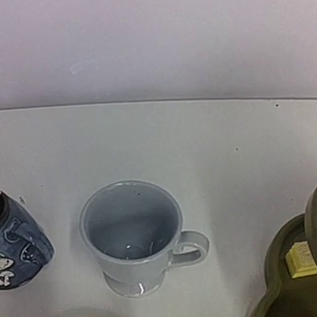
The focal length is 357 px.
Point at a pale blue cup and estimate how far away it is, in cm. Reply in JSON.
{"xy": [135, 236], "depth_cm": 35.0}
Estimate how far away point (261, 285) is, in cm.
35.8
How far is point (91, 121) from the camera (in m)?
0.537
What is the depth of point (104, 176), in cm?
46.0
